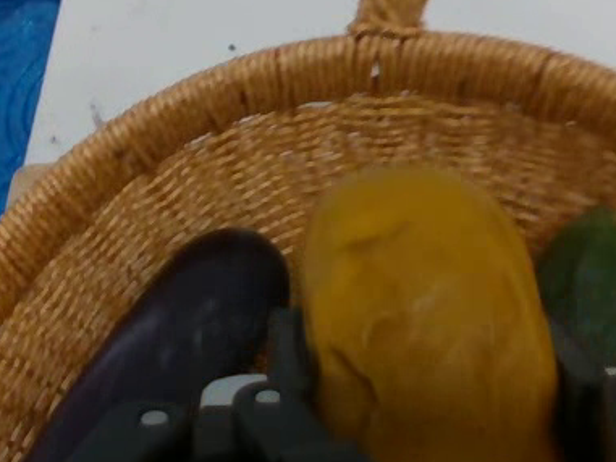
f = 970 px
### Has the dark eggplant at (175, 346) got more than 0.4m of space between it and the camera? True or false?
false

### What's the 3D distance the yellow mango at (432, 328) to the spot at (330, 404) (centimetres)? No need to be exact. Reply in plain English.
Taking depth into account, the yellow mango at (432, 328) and the spot at (330, 404) are 2cm apart.

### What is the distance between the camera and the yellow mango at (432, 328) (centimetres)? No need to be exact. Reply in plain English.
Seen from the camera, the yellow mango at (432, 328) lies at a depth of 16cm.

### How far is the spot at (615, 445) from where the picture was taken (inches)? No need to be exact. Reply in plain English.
From the viewpoint of this photo, the spot at (615, 445) is 5in away.

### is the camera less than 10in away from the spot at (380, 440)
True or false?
true

